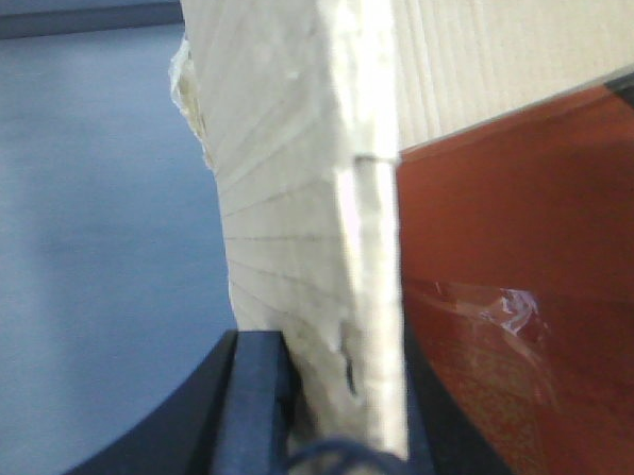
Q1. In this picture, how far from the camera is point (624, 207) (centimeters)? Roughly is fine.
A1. 15 cm

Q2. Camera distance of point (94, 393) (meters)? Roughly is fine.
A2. 0.50 m

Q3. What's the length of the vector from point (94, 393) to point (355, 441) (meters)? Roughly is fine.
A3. 0.49 m

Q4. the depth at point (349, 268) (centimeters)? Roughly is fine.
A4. 7 cm

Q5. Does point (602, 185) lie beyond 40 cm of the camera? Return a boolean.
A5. False

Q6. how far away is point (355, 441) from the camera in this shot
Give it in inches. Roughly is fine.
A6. 3 in

